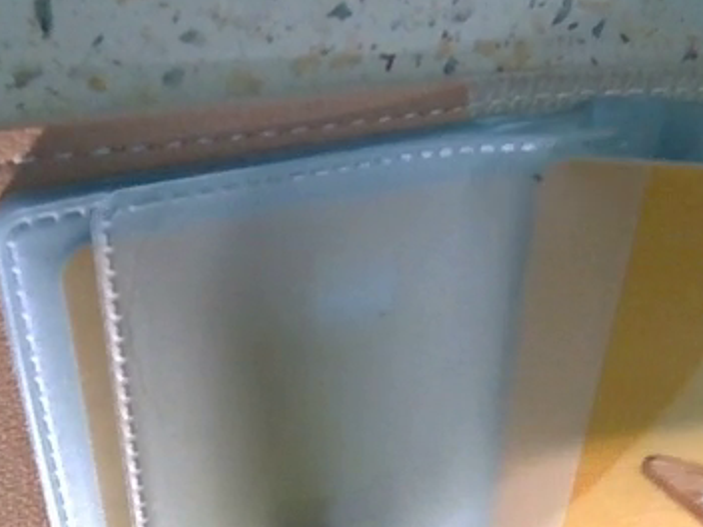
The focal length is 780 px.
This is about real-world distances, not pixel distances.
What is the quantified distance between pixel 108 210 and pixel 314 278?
0.02 m

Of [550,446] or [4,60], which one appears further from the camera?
[550,446]

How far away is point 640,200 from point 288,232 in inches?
1.43

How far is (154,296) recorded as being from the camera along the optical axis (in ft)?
0.23

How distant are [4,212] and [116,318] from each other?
0.044ft

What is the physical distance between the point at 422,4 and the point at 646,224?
0.105ft

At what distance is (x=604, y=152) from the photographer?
8.8 centimetres

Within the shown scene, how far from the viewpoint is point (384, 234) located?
0.08m

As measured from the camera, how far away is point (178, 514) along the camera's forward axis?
0.266 feet

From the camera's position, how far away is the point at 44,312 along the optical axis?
0.07 meters

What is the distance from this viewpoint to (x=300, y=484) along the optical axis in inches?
3.36

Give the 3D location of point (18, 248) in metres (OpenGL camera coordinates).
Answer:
(-0.028, 0.001, -0.065)

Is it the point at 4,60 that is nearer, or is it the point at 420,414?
the point at 4,60

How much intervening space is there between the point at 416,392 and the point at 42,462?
40mm

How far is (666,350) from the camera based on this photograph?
0.283 ft

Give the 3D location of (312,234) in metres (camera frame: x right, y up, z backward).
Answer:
(-0.004, 0.003, -0.076)

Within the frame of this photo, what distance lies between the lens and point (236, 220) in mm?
72

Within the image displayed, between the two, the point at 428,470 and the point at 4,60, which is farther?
the point at 428,470

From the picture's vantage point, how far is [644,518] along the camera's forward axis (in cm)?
9.5

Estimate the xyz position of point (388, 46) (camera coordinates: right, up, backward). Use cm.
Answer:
(0.4, 2.1, -7.8)

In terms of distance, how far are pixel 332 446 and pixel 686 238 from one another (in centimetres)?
4.3
